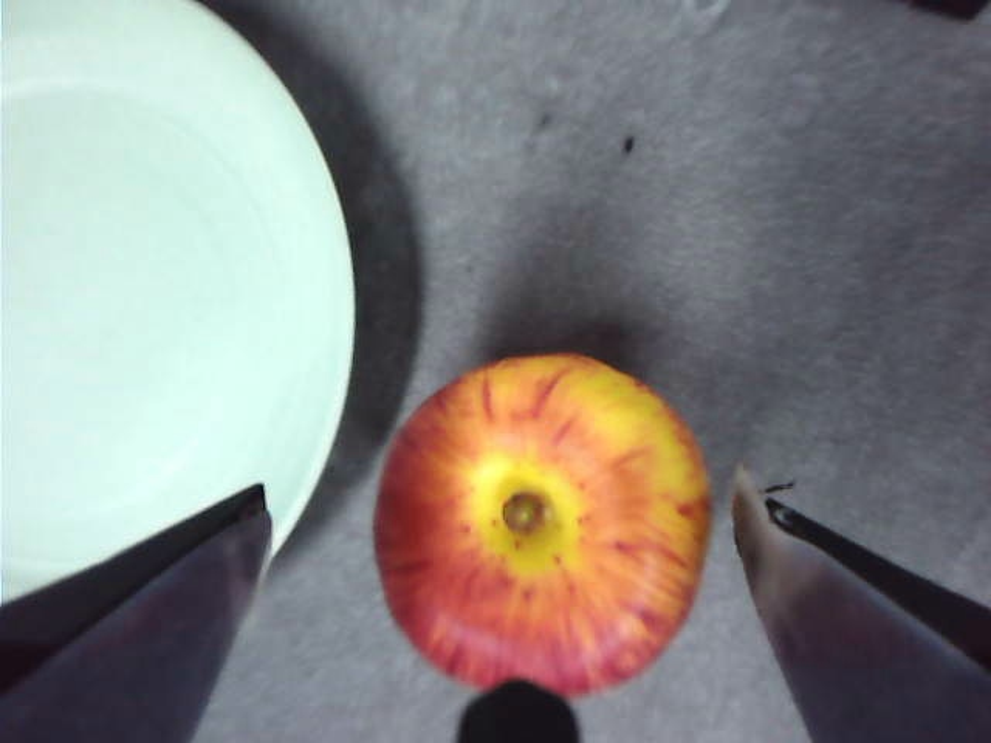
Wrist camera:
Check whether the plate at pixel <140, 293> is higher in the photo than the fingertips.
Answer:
yes
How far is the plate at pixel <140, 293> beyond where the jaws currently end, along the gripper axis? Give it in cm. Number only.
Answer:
8.3
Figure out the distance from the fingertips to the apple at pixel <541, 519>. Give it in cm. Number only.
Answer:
0.7
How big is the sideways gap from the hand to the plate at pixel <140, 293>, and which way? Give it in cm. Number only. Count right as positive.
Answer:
-10.7
